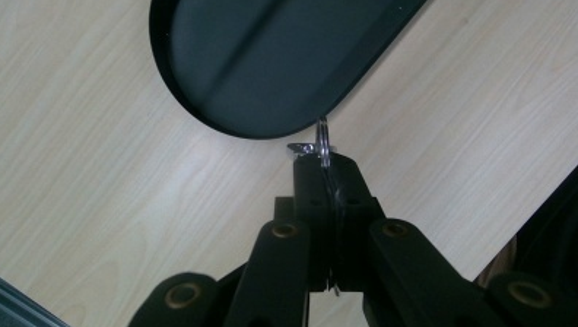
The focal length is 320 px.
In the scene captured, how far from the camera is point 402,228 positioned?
74 millimetres

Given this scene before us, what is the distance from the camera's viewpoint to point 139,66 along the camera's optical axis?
0.819ft

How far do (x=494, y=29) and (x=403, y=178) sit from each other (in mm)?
138

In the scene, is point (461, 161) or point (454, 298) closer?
point (454, 298)

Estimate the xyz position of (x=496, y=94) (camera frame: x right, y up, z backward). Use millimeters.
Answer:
(169, 56, -252)

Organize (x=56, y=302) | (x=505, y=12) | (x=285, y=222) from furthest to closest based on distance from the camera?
1. (x=56, y=302)
2. (x=505, y=12)
3. (x=285, y=222)

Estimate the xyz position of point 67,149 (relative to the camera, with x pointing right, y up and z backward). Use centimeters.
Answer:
(-18.1, 1.1, -25.8)

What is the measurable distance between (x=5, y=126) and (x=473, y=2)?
0.388m

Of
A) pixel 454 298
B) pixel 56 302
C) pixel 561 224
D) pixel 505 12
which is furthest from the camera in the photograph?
pixel 561 224

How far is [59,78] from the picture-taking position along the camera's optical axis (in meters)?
0.251

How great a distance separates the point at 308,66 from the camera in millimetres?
249

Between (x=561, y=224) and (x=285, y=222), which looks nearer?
(x=285, y=222)

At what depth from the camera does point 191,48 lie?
246 millimetres

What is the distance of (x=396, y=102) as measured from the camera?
25.3cm

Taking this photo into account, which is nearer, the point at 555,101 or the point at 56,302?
the point at 555,101

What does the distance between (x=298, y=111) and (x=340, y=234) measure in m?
0.182

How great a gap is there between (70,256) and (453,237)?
1.068ft

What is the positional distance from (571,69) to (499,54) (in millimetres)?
59

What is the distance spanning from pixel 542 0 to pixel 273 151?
0.796ft

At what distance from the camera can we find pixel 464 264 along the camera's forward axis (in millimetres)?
270

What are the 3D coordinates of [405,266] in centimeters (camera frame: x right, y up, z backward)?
(2.2, -2.0, -6.1)

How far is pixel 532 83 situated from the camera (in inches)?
9.90

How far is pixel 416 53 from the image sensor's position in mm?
248
